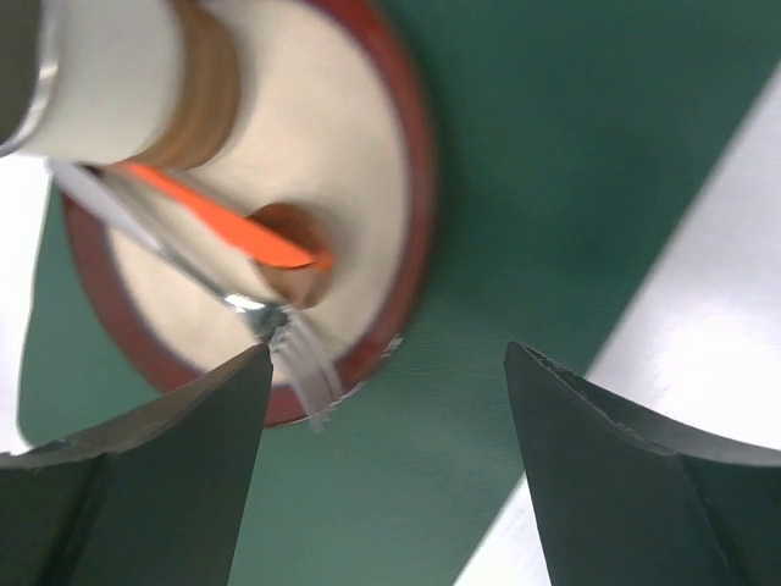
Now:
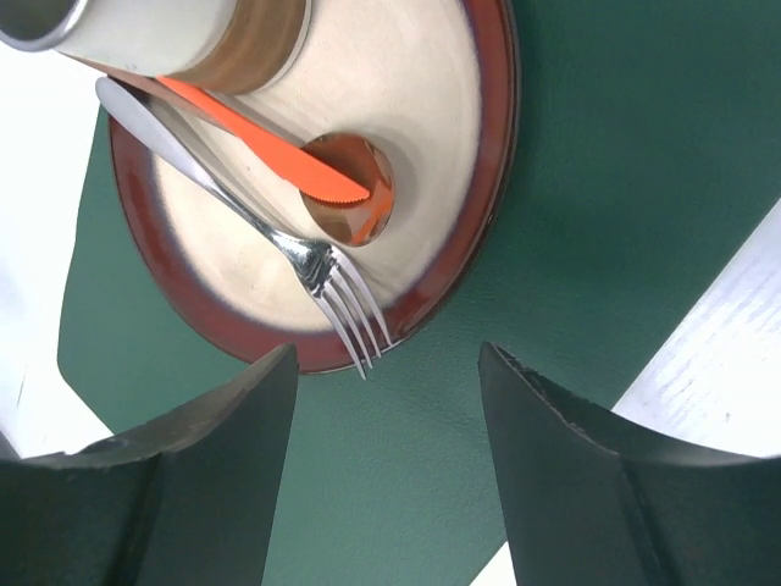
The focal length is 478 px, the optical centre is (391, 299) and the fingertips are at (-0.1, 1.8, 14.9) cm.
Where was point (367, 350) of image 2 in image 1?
[321, 403]
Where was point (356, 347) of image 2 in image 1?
[310, 401]
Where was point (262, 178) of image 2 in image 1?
[213, 246]
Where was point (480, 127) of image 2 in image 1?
[410, 189]
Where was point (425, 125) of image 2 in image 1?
[359, 191]
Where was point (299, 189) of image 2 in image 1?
[248, 255]
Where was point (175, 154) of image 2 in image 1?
[129, 225]
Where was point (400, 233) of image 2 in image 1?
[346, 290]
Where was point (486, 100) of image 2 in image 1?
[412, 167]
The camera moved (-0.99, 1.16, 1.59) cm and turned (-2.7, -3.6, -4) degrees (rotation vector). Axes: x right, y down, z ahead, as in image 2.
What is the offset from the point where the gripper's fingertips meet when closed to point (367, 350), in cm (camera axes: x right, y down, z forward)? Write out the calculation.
In image 1: (321, 403)
Lens distortion: small
Corrected for the turn = (321, 403) rotated by (2.7, 3.6, 4) degrees = (346, 375)
Parallax in y = 375 - 350 = 25 px
Pixels from centre = 375 - 299 = 76 px
Depth = (focal length * move down - pixels from centre * move ahead) / parallax = (478 * 1.16 - 76 * 1.59) / 25 = (554.48 - 120.84) / 25 = 433.64 / 25 = 17.3 cm
Right of the camera = (x - centre x) * depth / focal length = (367 - 391) * 17.3 / 478 = -0.9 cm
Down from the camera = (y - centre y) * depth / focal length = (350 - 299) * 17.3 / 478 = 1.8 cm
From the fingertips = (right, down, depth) - fingertips = (-0.9, 1.8, 17.3) - (-0.1, 1.8, 14.9) = (-0.8, 0.0, 2.4) cm
Between the fingers? no
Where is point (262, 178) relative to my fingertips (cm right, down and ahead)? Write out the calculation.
In image 1: (213, 246)
Lens distortion: small
Corrected for the turn = (213, 246) rotated by (2.7, 3.6, 4) degrees = (250, 213)
Parallax in y = 213 - 178 = 35 px
Pixels from centre = 213 - 299 = -86 px
Depth = (focal length * move down - pixels from centre * move ahead) / parallax = (478 * 1.16 - (-86) * 1.59) / 35 = (554.48 - (-136.74)) / 35 = 691.22 / 35 = 19.7 cm
Right of the camera = (x - centre x) * depth / focal length = (262 - 391) * 19.7 / 478 = -5.3 cm
Down from the camera = (y - centre y) * depth / focal length = (178 - 299) * 19.7 / 478 = -5.0 cm
From the fingertips = (right, down, depth) - fingertips = (-5.3, -5.0, 19.7) - (-0.1, 1.8, 14.9) = (-5.2, -6.8, 4.8) cm
Between the fingers? no
